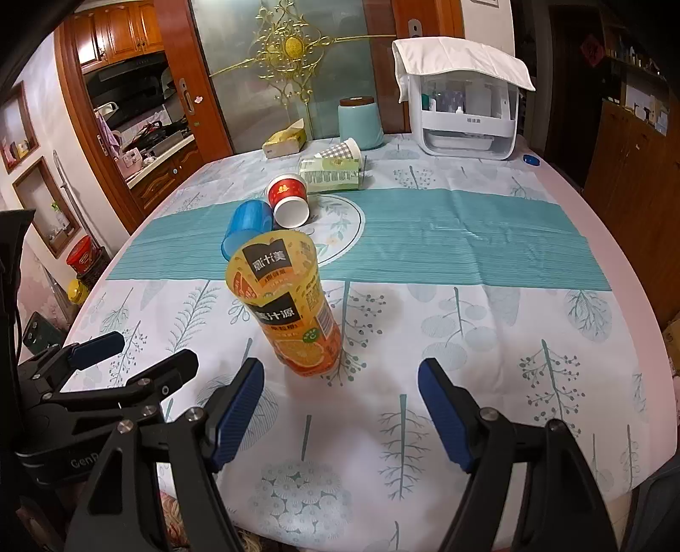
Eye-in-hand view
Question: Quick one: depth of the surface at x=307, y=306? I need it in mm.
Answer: Approximately 168 mm

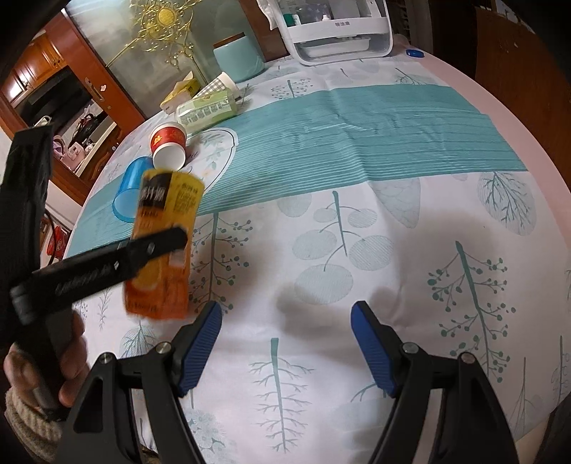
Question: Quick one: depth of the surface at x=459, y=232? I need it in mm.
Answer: Approximately 143 mm

